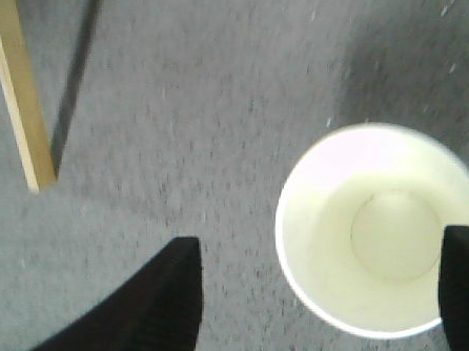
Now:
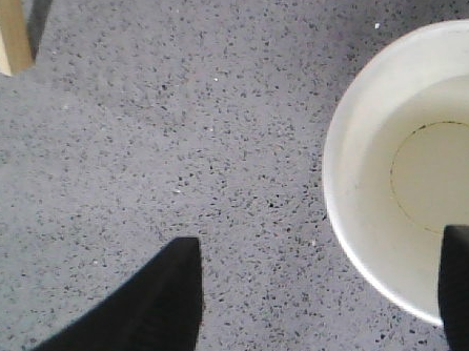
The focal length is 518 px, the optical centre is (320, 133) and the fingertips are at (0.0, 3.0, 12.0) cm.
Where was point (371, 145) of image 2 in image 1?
[321, 215]
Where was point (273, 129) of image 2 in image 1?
[255, 212]
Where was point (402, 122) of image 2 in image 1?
[350, 194]
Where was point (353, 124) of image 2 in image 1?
[299, 202]
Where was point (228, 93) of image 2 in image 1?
[216, 186]
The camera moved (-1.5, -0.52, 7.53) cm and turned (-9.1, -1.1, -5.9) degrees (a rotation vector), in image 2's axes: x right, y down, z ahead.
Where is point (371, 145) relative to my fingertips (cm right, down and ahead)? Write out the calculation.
Same point in image 1: (321, 215)
Lens distortion: small
With the camera's turn undone = (321, 215) rotated by (9.1, 1.1, 5.9) degrees = (327, 132)
Disparity in x = 327 - 371 = -44 px
Pixels from centre = 327 - 320 = 7 px
Depth = (focal length * move right - pixels from centre * move ahead) / disparity = (518 * (-1.5) - 7 * 7.53) / (-44) = (-777 - 52.71) / (-44) = -829.71 / (-44) = 18.9 cm
Right of the camera = (x - centre x) * depth / focal length = (371 - 320) * 18.9 / 518 = 1.9 cm
Down from the camera = (y - centre y) * depth / focal length = (145 - 133) * 18.9 / 518 = 0.4 cm
Offset = (right, down, depth) - fingertips = (1.9, 0.4, 18.9) - (0.0, 3.0, 12.0) = (1.9, -2.6, 6.9) cm
Would closing now pinch that exact spot? no
